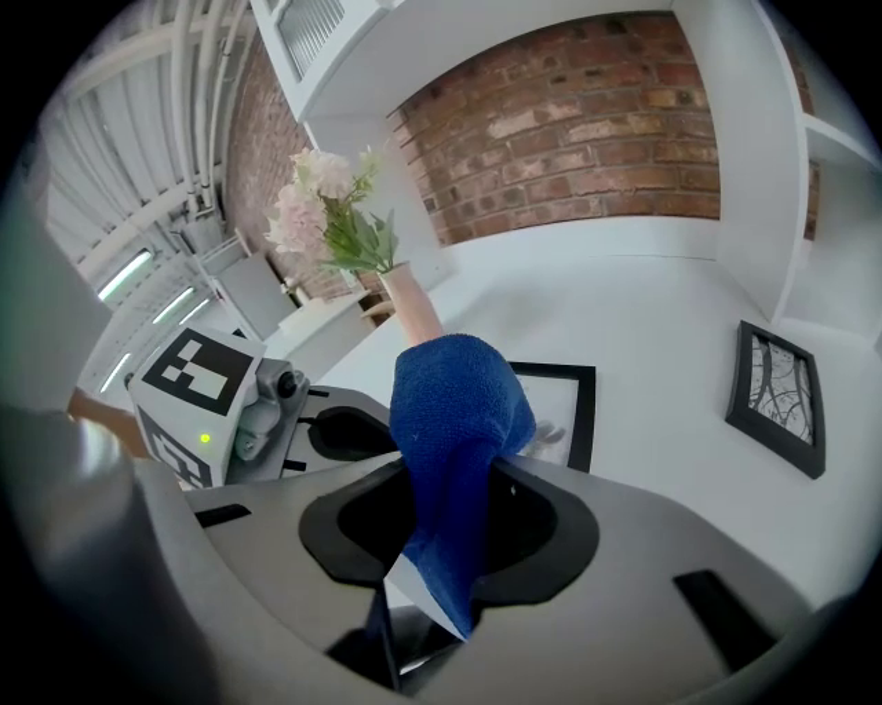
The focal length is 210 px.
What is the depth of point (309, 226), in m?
0.133
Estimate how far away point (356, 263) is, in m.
0.227
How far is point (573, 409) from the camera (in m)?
0.151
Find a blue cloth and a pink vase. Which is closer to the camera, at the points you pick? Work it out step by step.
Blue cloth: pixel (460, 409), depth ≈ 8.9 cm
Pink vase: pixel (418, 317), depth ≈ 28.8 cm
Comparison: 8.9 < 28.8
Closer: blue cloth
